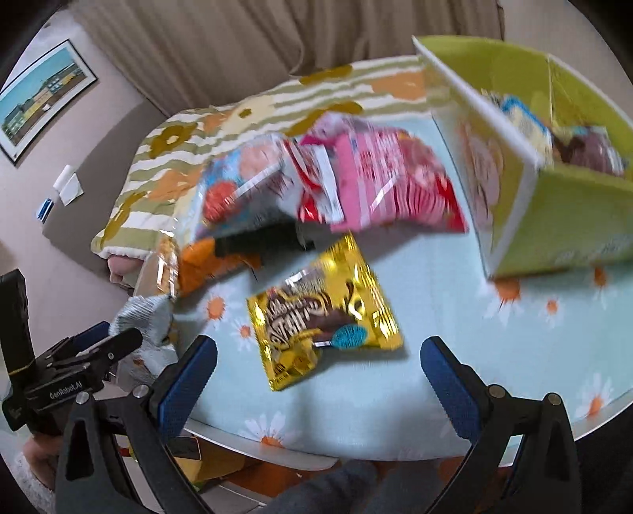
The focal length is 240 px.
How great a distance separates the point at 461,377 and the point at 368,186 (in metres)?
0.15

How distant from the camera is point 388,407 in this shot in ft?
0.49

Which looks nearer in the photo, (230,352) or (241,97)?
(230,352)

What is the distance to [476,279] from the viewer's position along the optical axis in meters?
0.17

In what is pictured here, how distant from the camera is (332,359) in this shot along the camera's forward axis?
0.18 m

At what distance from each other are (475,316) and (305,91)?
109.6 centimetres

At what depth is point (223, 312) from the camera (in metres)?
0.24

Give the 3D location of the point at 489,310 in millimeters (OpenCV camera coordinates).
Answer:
(134, 32, 154)

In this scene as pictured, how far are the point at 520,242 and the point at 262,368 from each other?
220 mm

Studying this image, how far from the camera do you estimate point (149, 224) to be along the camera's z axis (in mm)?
666

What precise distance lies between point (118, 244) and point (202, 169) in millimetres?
429

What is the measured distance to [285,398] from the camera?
176 millimetres

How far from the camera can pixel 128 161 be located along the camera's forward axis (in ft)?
3.09

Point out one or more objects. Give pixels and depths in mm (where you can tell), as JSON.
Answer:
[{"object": "gold snack packet", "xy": [325, 316], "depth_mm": 157}, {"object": "pink bag", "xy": [376, 182], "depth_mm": 173}, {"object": "green carton box", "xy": [561, 221]}]

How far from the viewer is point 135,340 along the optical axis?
5.99 inches

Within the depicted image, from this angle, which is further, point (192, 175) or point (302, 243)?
point (192, 175)

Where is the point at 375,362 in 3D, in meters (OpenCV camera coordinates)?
(0.043, 0.069, 0.170)

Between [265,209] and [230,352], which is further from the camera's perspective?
[230,352]
